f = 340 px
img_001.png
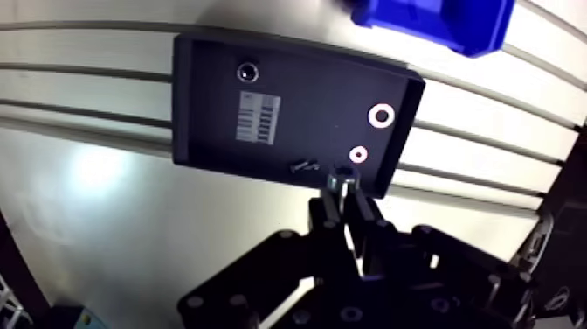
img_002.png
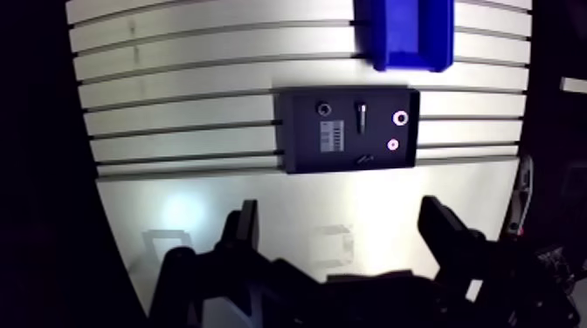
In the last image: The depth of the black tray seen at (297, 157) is 53 cm.
